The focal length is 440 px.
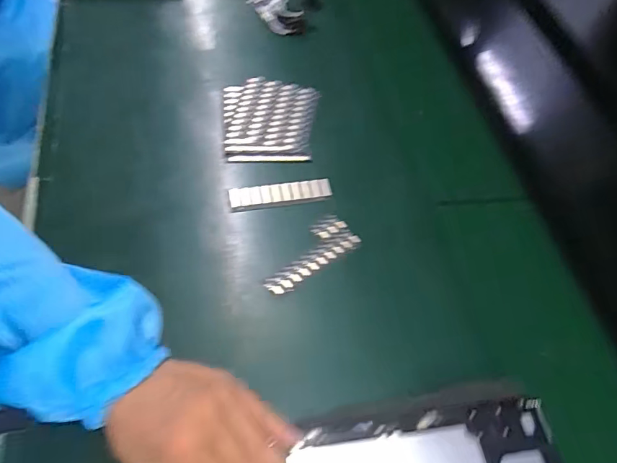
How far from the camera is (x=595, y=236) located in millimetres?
1304

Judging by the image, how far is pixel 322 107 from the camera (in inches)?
19.88

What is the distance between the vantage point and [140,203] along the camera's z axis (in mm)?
418

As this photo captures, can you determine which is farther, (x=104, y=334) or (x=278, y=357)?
(x=278, y=357)

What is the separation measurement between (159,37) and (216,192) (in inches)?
10.36

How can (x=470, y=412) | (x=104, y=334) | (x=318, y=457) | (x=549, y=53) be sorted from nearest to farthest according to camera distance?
(x=104, y=334) < (x=318, y=457) < (x=470, y=412) < (x=549, y=53)

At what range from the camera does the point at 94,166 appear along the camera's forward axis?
0.44 m

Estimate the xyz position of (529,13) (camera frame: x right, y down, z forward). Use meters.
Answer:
(0.568, -0.563, 1.170)

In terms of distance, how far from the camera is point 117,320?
10.89 inches

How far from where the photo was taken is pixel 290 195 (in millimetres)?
445

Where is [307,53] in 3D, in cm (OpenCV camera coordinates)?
(-0.2, -22.7, 56.9)

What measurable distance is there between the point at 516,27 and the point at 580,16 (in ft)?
0.47

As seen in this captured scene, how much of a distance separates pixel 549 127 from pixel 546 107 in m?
0.06

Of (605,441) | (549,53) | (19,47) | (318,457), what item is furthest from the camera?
(549,53)

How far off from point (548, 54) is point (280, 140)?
105.3cm

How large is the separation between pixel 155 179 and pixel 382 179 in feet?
0.74

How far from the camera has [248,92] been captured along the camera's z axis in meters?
0.51

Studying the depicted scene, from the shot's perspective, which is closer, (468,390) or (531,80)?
(468,390)

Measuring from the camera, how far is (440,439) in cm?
32.7

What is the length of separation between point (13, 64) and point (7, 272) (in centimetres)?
54.3

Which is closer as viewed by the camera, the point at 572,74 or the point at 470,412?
the point at 470,412

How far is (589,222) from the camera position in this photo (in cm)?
130.3

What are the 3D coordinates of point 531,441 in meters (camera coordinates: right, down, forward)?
(0.165, 0.156, 0.336)
